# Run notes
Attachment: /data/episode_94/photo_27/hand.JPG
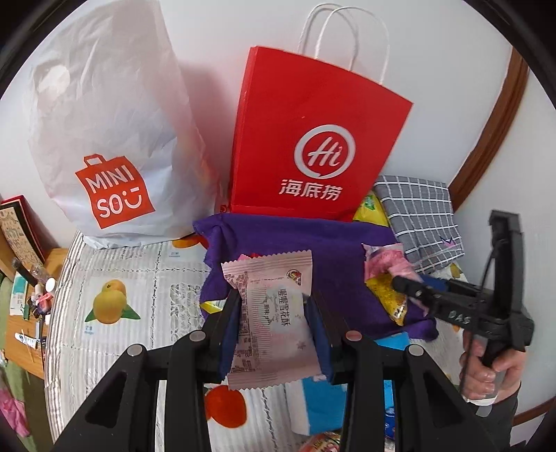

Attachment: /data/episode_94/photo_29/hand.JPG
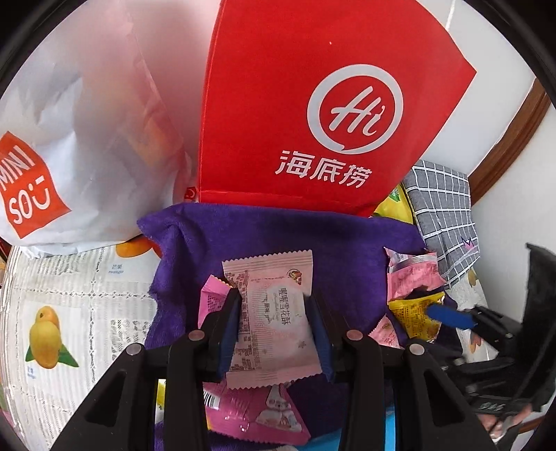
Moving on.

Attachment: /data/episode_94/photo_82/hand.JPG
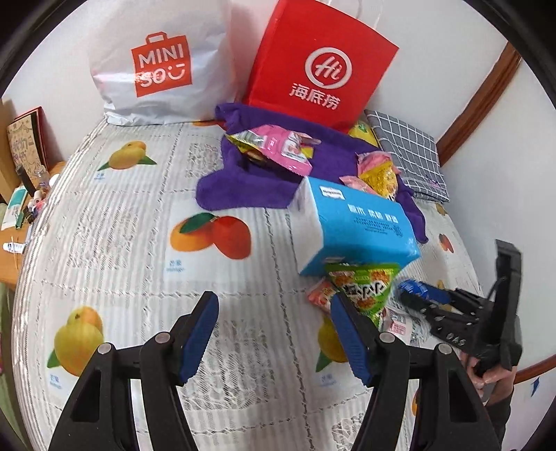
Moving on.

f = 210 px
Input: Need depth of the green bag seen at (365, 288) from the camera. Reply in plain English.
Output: Maybe 18.8 centimeters.
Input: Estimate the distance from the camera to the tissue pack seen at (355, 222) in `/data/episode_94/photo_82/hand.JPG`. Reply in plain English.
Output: 19.5 centimeters or so.
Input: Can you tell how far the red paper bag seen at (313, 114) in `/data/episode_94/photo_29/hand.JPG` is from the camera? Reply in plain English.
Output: Depth: 13.3 centimeters.
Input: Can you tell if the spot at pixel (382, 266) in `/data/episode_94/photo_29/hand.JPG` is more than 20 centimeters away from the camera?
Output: Yes.
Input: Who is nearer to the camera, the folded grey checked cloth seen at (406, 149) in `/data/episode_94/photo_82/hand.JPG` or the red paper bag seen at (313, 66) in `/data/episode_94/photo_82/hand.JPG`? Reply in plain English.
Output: I'd say the red paper bag.
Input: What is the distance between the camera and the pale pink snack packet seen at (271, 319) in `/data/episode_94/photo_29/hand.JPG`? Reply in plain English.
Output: Estimated at 10.3 centimeters.
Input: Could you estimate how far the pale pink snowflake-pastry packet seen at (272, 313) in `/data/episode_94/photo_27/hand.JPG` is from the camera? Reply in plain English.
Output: Roughly 10.4 centimeters.
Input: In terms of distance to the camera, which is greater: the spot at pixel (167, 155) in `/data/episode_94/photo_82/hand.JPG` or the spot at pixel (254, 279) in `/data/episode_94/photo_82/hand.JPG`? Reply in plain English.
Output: The spot at pixel (167, 155) in `/data/episode_94/photo_82/hand.JPG`, I'd say.
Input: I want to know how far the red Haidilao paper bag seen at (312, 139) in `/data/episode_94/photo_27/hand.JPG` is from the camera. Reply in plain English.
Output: Close to 23.9 centimeters.
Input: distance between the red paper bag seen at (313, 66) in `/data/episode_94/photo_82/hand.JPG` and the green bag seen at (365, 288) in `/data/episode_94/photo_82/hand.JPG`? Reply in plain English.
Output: Somewhere around 34.6 centimeters.
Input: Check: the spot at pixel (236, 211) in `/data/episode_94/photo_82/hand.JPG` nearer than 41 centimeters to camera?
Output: Yes.
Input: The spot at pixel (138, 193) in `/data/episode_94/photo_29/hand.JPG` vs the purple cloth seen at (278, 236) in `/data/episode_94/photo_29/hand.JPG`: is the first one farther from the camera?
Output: No.
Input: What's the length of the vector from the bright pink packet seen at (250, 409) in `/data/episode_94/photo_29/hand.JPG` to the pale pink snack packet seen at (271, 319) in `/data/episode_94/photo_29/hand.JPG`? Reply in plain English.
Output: It's about 5.3 centimeters.
